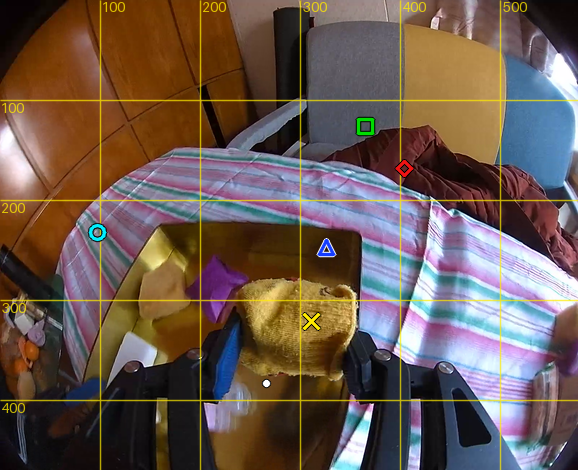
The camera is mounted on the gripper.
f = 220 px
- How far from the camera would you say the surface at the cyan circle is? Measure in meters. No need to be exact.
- The photo places the surface at the cyan circle at a depth of 0.43 metres.
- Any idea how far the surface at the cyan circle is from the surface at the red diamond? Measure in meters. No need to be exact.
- The estimated distance from the surface at the red diamond to the surface at the cyan circle is 0.75 metres.
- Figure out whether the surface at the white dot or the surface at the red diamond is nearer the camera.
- When the surface at the red diamond and the surface at the white dot are compared by distance to the camera, the closer is the surface at the white dot.
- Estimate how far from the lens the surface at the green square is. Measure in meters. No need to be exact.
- From the viewpoint of this photo, the surface at the green square is 0.70 metres away.
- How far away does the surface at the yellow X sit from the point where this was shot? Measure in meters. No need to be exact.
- The photo places the surface at the yellow X at a depth of 0.09 metres.
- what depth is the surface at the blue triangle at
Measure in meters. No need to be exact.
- The z-distance from the camera to the surface at the blue triangle is 0.24 metres.
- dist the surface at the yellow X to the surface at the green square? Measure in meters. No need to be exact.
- Going straight from the surface at the yellow X to the surface at the green square covers 0.84 metres.
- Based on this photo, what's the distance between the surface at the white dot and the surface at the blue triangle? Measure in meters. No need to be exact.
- Between the surface at the white dot and the surface at the blue triangle, the distance is 0.15 metres.
